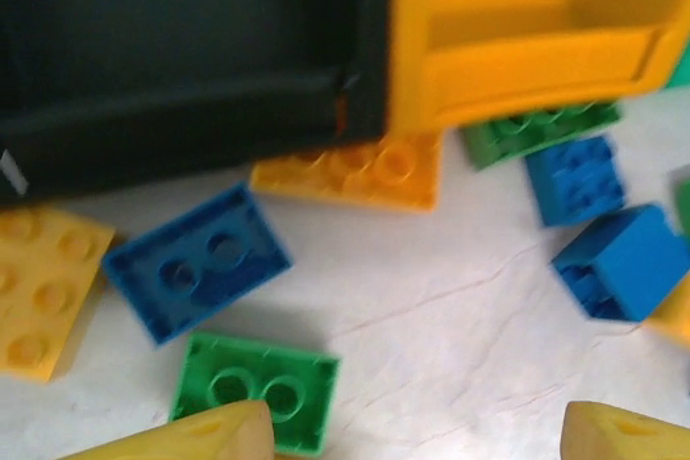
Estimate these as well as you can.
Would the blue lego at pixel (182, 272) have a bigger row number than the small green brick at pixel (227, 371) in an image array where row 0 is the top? No.
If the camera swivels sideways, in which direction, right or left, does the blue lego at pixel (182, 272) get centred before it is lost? Left.
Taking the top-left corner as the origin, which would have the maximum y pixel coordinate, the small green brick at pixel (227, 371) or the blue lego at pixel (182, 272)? The small green brick.
